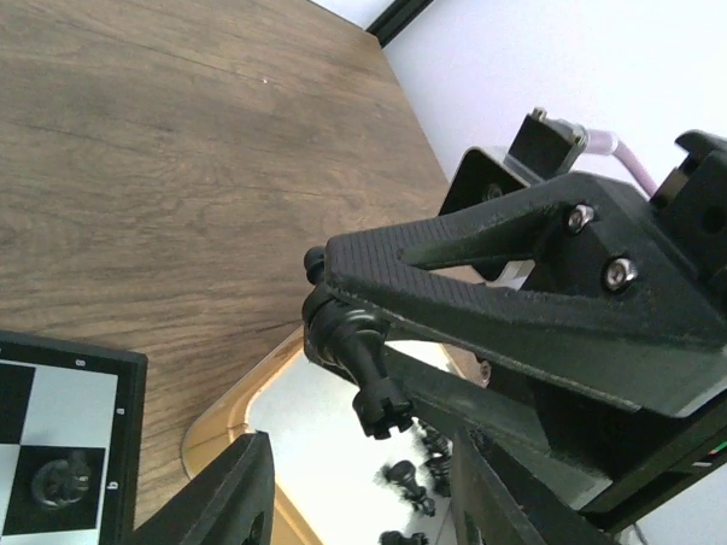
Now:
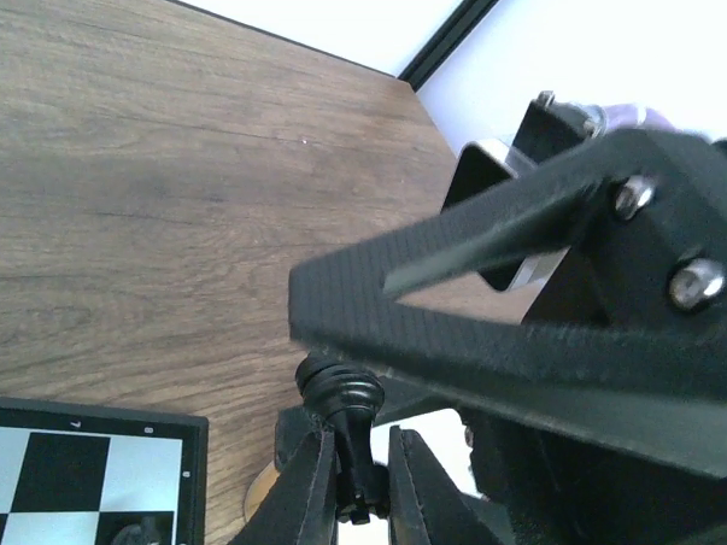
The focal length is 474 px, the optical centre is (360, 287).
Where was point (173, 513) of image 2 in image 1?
[104, 450]
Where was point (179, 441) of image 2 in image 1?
[114, 377]
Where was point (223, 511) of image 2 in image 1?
[159, 452]
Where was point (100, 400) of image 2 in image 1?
[25, 329]
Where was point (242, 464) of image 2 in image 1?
[182, 406]
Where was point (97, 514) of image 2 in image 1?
[17, 447]
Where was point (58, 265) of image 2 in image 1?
out of view
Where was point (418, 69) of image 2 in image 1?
[387, 24]
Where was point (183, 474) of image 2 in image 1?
[117, 411]
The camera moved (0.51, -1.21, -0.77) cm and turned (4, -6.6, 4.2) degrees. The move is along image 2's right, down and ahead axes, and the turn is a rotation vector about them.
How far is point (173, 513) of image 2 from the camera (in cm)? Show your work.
In image 1: (104, 450)
Lens distortion: small
Without the rotation = (104, 450) rotated by (-4, 6.6, -4.2) degrees = (178, 494)
Shift in y = 494 − 513 = -19 px
Pixels from centre = 494 − 287 = 207 px
Depth = (focal length × move down − pixels from centre × move ahead) / shift = (474 × (-1.21) − 207 × (-0.77)) / (-19) = (-573.54 − (-159.39)) / (-19) = -414.15 / (-19) = 21.8 cm
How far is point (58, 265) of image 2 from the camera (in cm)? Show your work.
In image 1: out of view, so can't triangulate
Depth ≈ 25.7 cm
